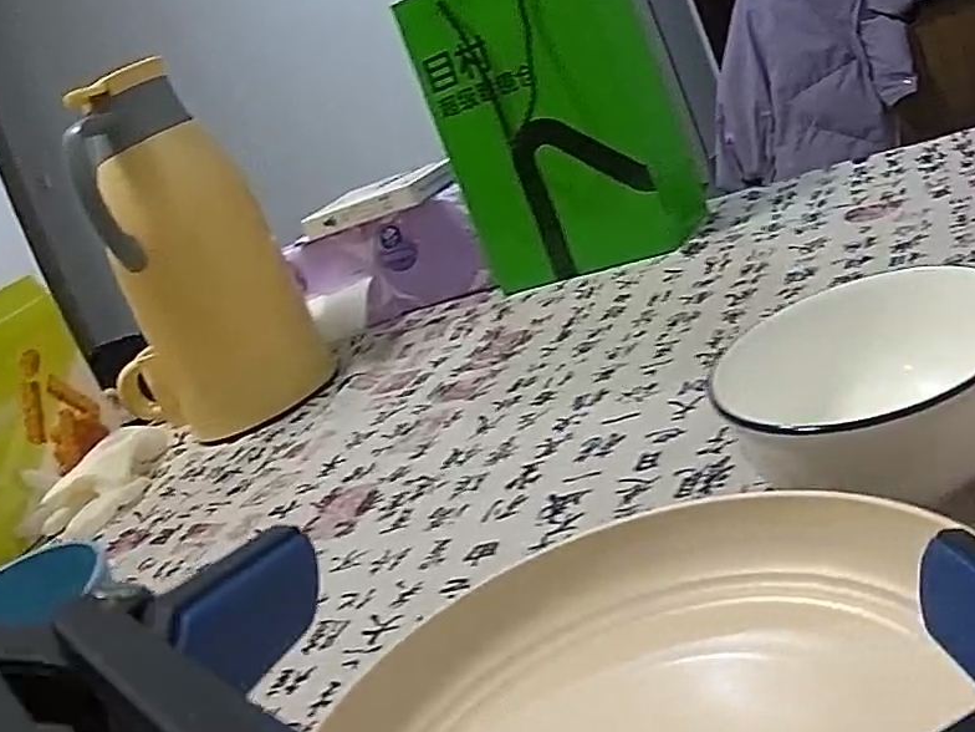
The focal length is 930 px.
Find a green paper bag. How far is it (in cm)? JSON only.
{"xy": [532, 56], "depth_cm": 71.8}
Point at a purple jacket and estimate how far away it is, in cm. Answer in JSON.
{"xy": [816, 56], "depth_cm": 129.9}
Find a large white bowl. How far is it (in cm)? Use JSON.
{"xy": [905, 416], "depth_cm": 26.0}
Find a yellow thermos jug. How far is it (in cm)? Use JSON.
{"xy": [215, 298], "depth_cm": 68.7}
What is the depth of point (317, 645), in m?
0.370
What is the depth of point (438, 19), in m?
0.732
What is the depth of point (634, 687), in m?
0.257
